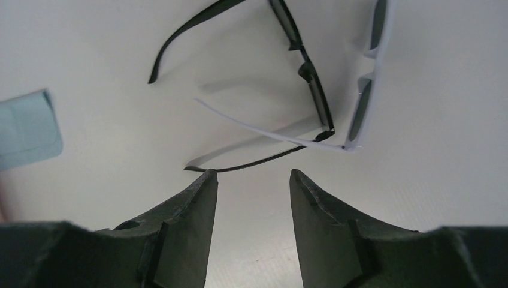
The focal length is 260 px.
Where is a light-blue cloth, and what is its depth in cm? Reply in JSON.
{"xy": [30, 139], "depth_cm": 29.5}
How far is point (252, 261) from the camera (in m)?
0.261
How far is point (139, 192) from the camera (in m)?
0.278
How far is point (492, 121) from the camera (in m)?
0.219
